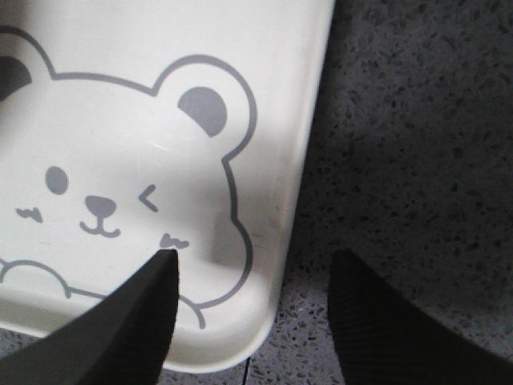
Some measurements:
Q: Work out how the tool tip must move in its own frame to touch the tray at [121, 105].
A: left by 45 mm, then up by 47 mm, then forward by 31 mm
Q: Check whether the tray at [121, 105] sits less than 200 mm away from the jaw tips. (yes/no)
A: yes
